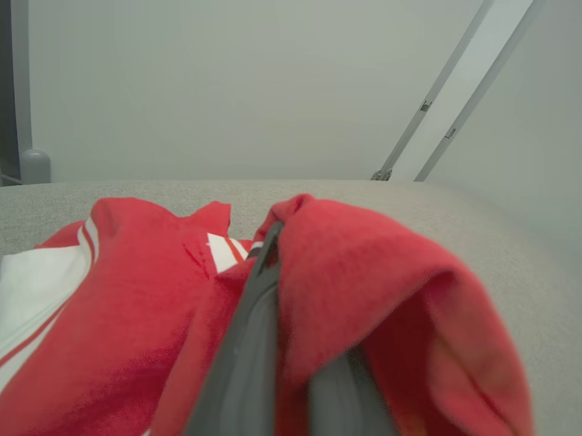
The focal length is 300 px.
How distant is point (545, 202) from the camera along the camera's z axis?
2.611ft

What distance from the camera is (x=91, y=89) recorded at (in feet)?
1.472

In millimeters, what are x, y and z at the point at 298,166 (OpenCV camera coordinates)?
(22, -151, 861)

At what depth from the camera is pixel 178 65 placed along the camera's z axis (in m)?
0.498

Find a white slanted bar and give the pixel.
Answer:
(454, 90)

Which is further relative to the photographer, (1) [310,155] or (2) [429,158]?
(2) [429,158]

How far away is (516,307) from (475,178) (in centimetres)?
71.7

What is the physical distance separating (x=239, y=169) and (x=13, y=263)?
0.612 metres

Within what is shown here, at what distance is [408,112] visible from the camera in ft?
3.265

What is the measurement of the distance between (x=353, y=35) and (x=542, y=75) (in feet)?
1.861

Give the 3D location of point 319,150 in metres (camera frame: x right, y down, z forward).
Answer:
(0.084, -0.198, 0.866)

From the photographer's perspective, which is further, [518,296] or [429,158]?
[429,158]

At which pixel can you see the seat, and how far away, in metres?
(545, 272), 0.495 metres

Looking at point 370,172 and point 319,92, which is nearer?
point 319,92

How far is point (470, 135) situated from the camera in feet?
3.132

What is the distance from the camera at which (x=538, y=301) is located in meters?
0.392

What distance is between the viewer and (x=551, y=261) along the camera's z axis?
552mm

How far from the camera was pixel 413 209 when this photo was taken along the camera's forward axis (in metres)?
0.487

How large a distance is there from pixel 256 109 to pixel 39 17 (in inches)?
14.94

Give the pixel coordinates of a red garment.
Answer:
(381, 290)
